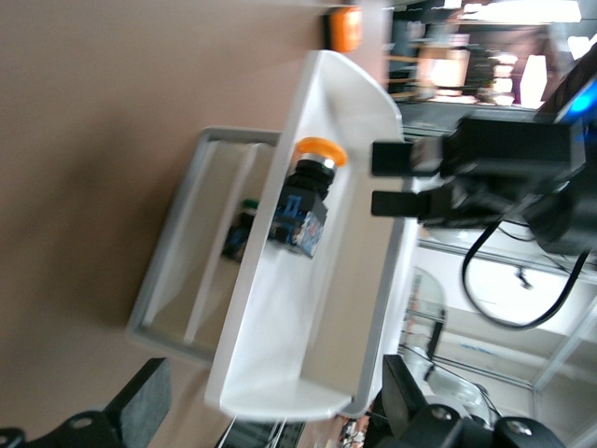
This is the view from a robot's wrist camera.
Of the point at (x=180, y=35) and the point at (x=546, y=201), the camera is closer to the point at (x=546, y=201).
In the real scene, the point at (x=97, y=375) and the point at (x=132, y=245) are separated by 15.3 centimetres, point to point.
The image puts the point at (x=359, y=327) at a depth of 36.4 centimetres.
